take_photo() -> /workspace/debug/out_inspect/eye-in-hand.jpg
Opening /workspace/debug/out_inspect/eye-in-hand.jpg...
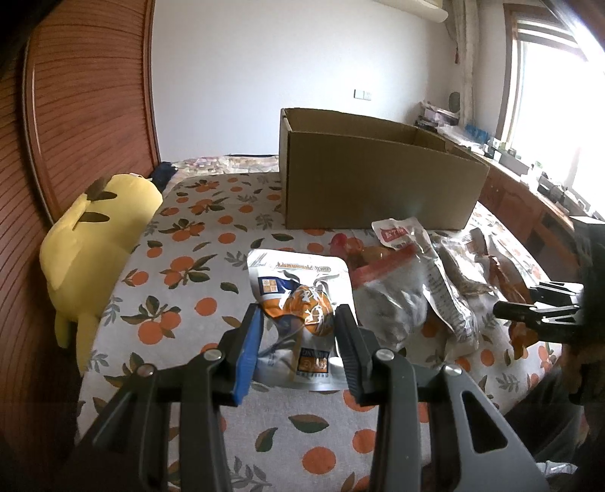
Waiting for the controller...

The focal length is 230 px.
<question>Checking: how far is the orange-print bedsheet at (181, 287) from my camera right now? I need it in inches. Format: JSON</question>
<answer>{"estimate_in": 8.1}</answer>
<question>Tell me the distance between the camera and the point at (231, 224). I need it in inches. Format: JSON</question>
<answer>{"estimate_in": 11.4}</answer>
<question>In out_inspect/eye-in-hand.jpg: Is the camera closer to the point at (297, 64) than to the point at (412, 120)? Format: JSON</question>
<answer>{"estimate": true}</answer>
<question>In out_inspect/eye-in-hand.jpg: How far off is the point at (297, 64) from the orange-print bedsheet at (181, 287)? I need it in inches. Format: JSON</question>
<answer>{"estimate_in": 78.1}</answer>
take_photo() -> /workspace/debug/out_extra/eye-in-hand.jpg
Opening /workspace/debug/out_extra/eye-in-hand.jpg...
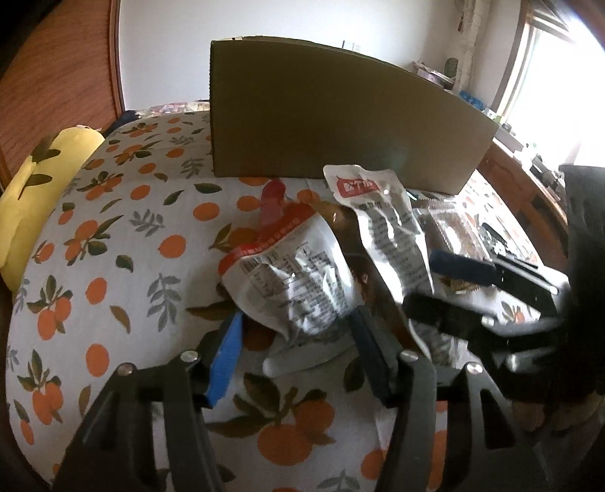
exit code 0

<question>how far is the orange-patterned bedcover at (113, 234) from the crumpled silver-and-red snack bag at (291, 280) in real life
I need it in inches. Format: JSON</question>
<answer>{"estimate_in": 5.8}</answer>
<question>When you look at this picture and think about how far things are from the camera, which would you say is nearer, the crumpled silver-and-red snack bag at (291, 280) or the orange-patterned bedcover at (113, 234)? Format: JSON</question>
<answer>{"estimate": "crumpled silver-and-red snack bag"}</answer>
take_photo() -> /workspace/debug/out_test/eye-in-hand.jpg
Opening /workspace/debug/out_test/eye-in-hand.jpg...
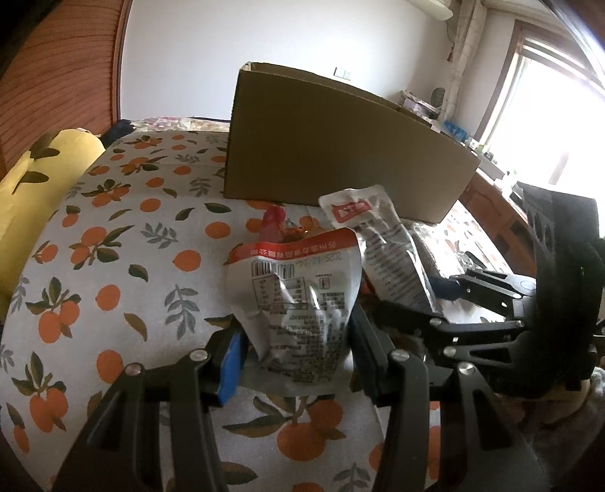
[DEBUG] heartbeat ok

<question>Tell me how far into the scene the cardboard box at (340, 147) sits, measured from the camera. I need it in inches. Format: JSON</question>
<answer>{"estimate_in": 7.5}</answer>
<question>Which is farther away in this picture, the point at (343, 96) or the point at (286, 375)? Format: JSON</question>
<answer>{"estimate": "point at (343, 96)"}</answer>
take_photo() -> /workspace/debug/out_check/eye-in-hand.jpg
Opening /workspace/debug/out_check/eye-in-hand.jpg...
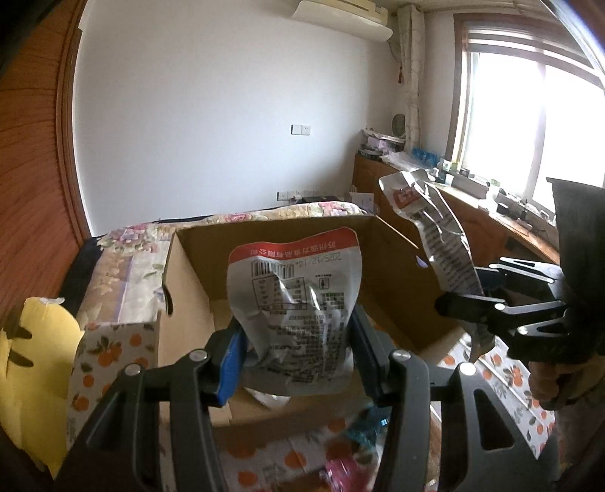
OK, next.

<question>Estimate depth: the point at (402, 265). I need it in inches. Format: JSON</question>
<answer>{"estimate_in": 12.1}</answer>
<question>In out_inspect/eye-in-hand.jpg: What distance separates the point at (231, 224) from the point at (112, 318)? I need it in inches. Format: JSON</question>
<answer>{"estimate_in": 7.3}</answer>
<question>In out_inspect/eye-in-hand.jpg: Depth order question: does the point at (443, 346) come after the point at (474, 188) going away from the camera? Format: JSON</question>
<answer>{"estimate": false}</answer>
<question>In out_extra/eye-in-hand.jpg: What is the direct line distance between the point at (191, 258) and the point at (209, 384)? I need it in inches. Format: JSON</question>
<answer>{"estimate_in": 3.7}</answer>
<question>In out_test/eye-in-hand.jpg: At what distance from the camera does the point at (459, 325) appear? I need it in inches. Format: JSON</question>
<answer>{"estimate_in": 4.2}</answer>
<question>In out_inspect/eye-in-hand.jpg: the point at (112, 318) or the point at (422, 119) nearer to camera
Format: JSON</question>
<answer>{"estimate": "point at (112, 318)"}</answer>
